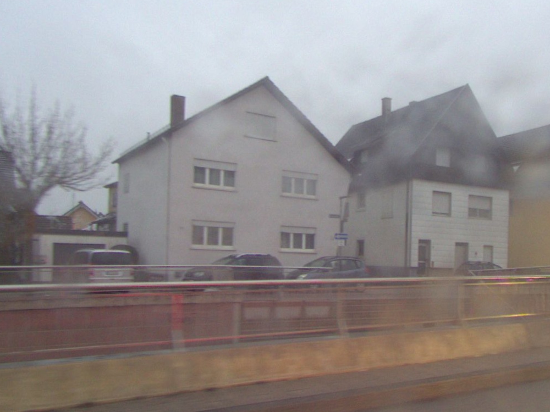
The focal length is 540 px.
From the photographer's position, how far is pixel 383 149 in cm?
3703

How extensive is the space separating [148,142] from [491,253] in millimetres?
23506

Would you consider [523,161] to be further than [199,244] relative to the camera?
Yes

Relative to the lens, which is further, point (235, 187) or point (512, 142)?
point (512, 142)

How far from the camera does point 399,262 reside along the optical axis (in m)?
33.9

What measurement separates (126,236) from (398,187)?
16.8 m

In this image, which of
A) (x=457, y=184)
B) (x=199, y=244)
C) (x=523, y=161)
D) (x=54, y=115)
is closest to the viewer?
(x=54, y=115)

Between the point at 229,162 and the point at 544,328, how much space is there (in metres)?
20.3

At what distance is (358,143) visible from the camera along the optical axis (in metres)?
38.5

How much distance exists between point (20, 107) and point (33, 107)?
0.36 metres

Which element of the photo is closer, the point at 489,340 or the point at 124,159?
the point at 489,340

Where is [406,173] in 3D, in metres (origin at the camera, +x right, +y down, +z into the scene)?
(8.25, -1.95, 33.74)

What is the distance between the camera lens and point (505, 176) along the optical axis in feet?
120

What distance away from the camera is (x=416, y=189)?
33654 mm

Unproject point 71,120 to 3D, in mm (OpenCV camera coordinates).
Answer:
(-5123, -2069, 14357)

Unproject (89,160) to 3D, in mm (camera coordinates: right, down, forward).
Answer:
(-5138, -1190, 15686)

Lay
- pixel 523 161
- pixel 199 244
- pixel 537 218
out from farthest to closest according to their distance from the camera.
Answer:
pixel 523 161
pixel 537 218
pixel 199 244

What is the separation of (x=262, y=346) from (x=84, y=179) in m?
6.65

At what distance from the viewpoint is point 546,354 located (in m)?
6.91

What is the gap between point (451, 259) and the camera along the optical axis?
34.7 metres

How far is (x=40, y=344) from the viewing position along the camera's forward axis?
12396 mm

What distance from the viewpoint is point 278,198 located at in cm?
2799

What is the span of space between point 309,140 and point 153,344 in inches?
698
